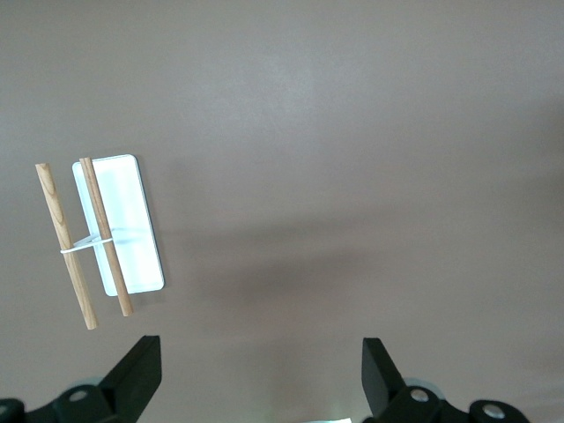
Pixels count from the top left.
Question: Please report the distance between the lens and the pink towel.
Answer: I can't tell, because I don't see any pink towel.

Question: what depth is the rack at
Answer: about 57.9 centimeters

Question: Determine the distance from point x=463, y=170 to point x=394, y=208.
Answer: about 13.0 centimeters

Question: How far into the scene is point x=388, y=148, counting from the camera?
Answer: about 55.8 centimeters

